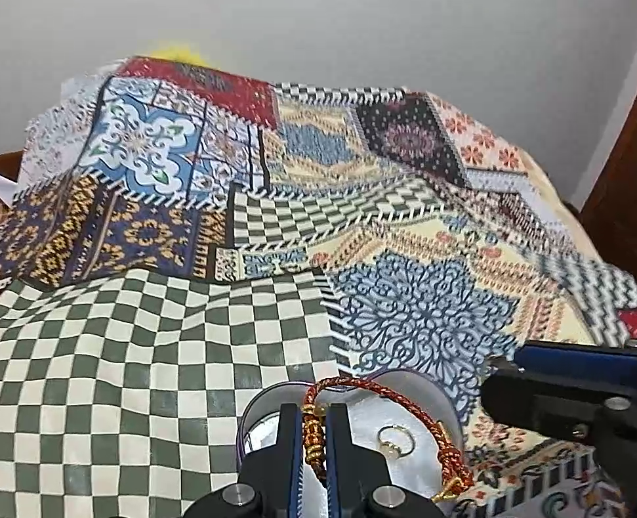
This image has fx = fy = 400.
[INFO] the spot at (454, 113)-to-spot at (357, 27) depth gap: 51.7 cm
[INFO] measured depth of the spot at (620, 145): 162.4 cm
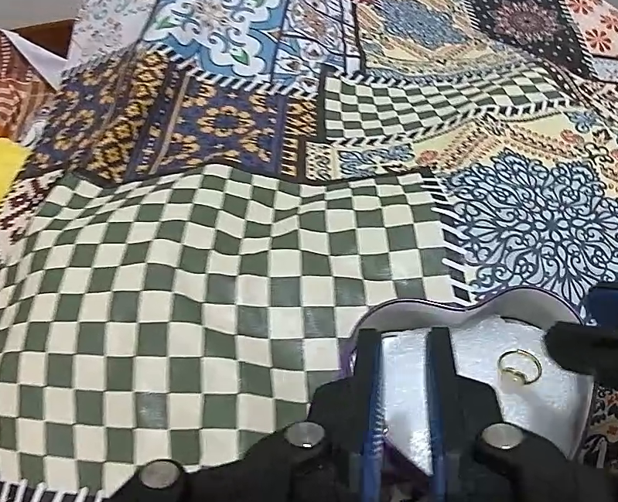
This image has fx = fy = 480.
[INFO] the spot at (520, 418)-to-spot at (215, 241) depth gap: 7.4 cm
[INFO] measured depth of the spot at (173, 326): 19.5 cm
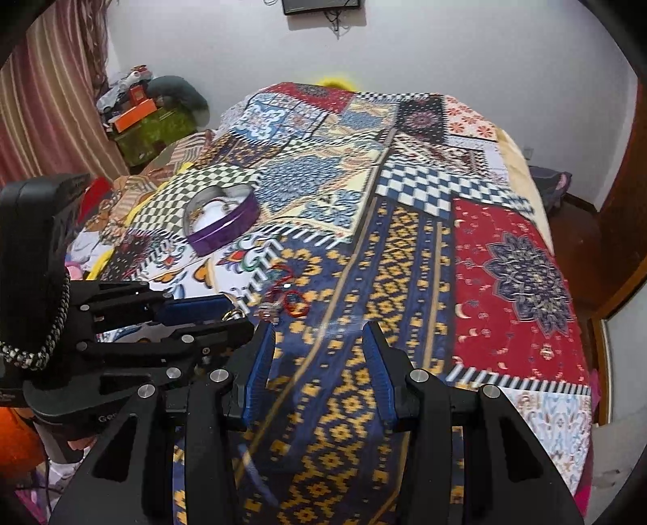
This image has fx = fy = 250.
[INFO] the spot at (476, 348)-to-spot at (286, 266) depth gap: 6.2 cm
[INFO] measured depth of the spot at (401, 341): 15.0 cm
